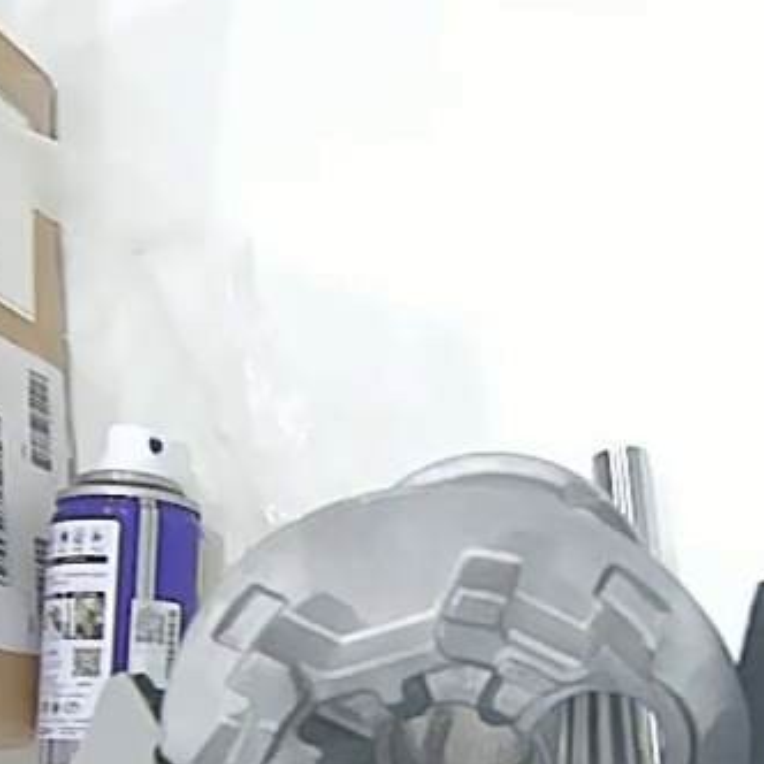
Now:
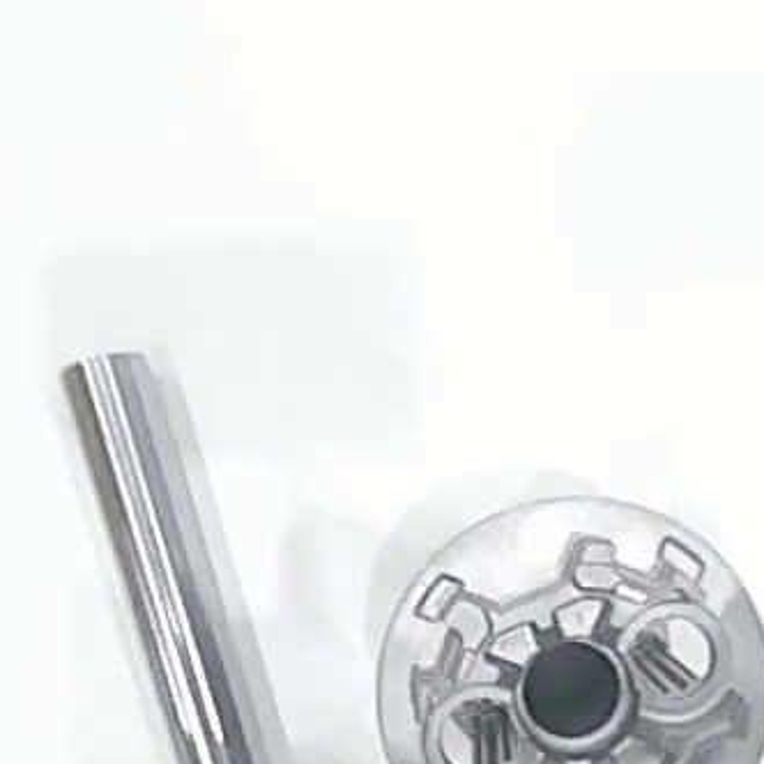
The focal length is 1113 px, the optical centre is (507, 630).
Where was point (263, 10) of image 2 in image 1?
[752, 251]
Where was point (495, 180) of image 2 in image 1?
out of view
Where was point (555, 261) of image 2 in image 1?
out of view
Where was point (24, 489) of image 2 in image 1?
hidden
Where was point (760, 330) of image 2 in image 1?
out of view
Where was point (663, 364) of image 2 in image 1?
out of view
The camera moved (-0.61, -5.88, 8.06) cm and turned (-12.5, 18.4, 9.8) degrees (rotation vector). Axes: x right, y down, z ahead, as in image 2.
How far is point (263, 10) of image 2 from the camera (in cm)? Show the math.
Same point in image 1: (752, 251)
Lens distortion: too large to triangulate
Depth ≈ 20.1 cm
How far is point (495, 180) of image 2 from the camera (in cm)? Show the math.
Same point in image 1: out of view, so can't triangulate
Depth ≈ 20.6 cm
